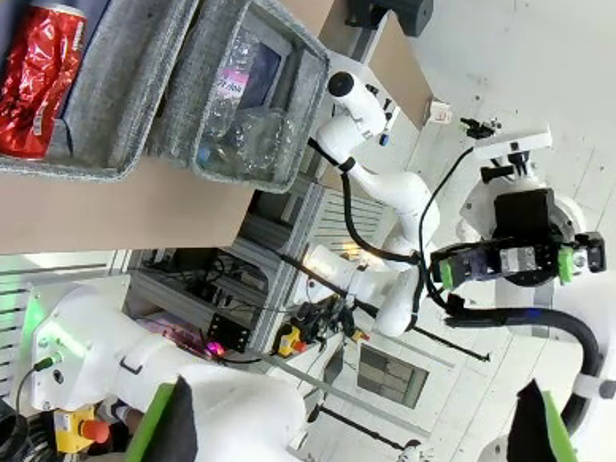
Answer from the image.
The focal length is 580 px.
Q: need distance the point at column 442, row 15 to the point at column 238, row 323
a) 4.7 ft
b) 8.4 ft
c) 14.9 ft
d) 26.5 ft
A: b) 8.4 ft
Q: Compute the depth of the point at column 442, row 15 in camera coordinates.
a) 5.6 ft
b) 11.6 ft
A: b) 11.6 ft
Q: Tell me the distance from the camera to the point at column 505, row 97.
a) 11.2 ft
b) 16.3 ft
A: a) 11.2 ft
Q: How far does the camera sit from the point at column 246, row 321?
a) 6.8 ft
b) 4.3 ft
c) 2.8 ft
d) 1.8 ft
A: a) 6.8 ft
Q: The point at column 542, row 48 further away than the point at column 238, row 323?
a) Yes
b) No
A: a) Yes
